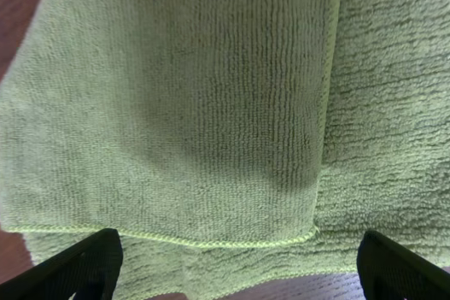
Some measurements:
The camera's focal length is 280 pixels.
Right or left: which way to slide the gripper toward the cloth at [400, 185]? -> Right.
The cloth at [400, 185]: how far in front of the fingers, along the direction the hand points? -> 3.3 centimetres.
